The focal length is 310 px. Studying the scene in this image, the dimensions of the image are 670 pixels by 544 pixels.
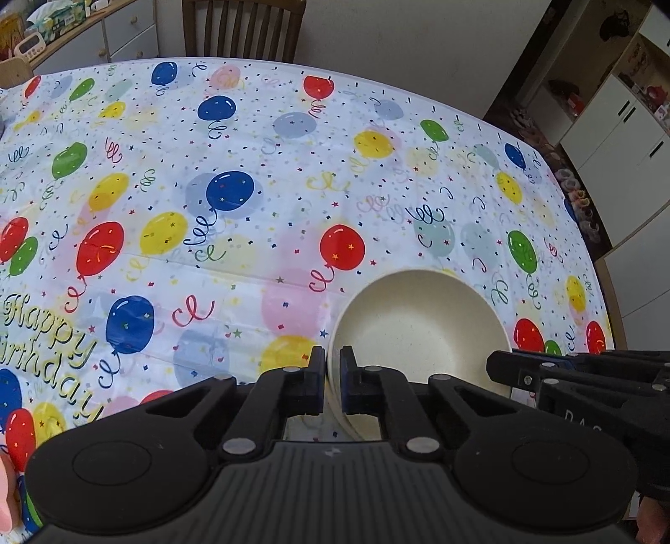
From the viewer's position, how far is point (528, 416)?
0.06 meters

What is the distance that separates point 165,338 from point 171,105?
0.27 m

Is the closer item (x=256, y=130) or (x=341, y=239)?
(x=341, y=239)

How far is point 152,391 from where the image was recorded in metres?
0.17

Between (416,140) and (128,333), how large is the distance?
34.5cm

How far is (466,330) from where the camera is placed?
0.19m

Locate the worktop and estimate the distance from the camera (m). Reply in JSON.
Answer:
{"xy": [251, 167], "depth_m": 0.264}

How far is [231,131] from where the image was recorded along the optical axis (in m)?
0.28

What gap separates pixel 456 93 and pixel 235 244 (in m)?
1.14

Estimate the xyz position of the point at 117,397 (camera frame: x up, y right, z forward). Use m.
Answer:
(-0.078, -0.141, 0.161)

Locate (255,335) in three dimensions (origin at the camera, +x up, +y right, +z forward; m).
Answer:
(-0.037, -0.050, 0.201)

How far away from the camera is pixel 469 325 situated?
0.19 m

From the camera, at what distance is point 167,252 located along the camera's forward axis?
21.3cm

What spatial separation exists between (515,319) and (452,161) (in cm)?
19.4

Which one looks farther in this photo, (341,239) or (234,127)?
(234,127)

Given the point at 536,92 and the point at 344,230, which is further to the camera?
the point at 536,92

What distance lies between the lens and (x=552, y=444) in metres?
0.05

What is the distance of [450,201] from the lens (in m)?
0.30
